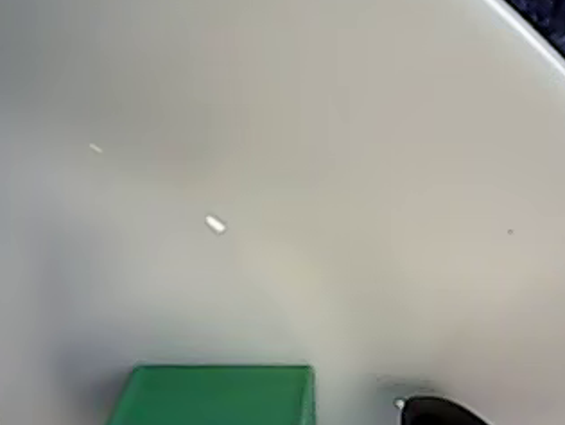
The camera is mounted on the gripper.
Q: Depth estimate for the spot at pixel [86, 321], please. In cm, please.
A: The spot at pixel [86, 321] sits about 11.5 cm away.
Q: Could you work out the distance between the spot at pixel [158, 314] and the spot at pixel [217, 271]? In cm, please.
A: Straight line: 0.9 cm.
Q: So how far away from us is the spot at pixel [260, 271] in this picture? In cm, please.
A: It's about 11.1 cm away.
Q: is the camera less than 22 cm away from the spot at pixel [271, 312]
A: Yes
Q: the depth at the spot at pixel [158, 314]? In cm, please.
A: That's 11.3 cm.
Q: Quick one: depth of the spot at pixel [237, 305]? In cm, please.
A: 11.2 cm.
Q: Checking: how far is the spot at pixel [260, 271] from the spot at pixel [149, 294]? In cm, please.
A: roughly 1.3 cm
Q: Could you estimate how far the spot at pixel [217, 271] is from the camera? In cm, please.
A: Approximately 11.2 cm.
